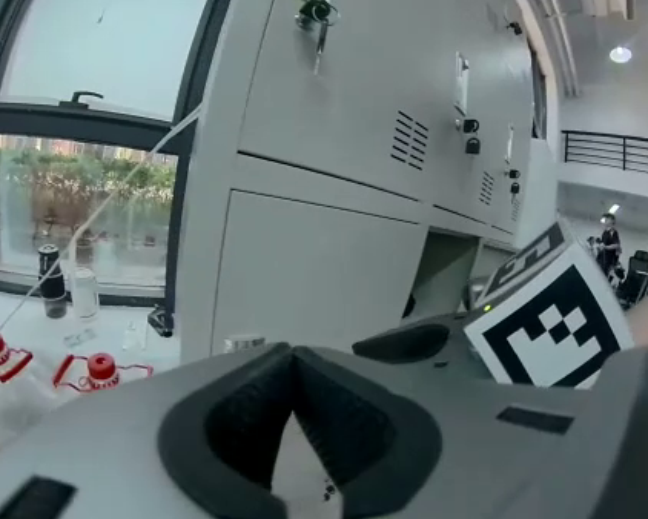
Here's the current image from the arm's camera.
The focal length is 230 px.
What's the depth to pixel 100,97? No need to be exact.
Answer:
It's 0.45 meters away.
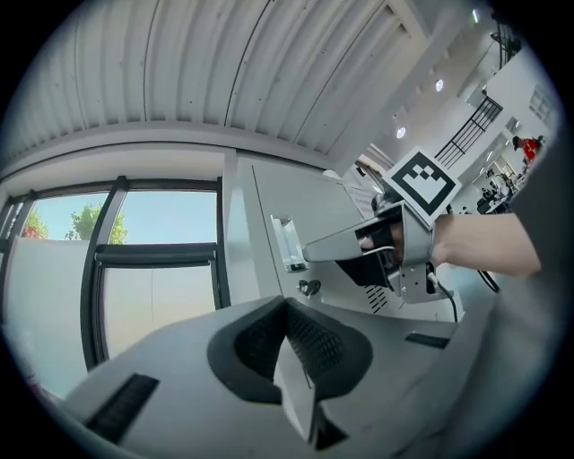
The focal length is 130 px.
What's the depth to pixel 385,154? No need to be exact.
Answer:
It's 4.44 meters away.
